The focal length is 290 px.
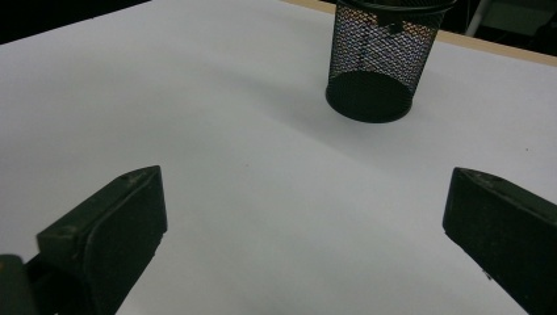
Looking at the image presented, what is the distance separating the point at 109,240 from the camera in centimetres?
6.1

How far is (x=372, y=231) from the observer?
181mm

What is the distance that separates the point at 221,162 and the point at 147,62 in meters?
0.202

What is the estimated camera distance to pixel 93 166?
22.5cm

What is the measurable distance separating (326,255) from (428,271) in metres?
0.058

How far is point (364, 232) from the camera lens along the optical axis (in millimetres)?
180

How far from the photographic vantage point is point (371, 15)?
196 millimetres

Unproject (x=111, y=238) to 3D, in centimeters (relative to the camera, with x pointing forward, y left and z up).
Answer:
(6.1, 3.6, -1.8)

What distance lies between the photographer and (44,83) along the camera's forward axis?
31.4 cm

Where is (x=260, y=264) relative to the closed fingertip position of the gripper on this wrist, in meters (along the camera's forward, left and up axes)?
(0.055, 0.019, -0.056)

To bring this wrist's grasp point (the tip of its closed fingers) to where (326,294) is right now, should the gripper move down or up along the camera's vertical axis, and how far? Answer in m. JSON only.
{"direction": "down", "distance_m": 0.068}

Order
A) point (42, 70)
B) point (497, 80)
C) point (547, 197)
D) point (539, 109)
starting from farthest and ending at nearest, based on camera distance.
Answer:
point (42, 70)
point (497, 80)
point (539, 109)
point (547, 197)

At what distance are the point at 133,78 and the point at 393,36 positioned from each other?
10.64 inches

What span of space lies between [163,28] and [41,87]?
0.178 m

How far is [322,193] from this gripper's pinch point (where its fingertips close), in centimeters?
9.4

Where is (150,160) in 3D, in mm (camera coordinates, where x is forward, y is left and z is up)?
(228, 102, -3)

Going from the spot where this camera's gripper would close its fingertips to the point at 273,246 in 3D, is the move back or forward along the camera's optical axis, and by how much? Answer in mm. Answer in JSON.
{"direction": "forward", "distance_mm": 62}

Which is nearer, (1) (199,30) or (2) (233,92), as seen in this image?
(2) (233,92)

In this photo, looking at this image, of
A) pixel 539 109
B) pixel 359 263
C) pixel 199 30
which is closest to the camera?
pixel 359 263

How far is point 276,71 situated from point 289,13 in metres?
0.181

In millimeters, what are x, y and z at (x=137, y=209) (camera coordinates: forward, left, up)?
(71, 35, -13)

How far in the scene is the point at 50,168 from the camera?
224 mm

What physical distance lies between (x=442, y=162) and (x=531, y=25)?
4.816 ft

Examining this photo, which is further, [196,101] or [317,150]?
[196,101]

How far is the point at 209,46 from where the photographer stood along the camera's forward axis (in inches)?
14.52

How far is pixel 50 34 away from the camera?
405 millimetres

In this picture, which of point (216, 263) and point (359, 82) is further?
point (359, 82)
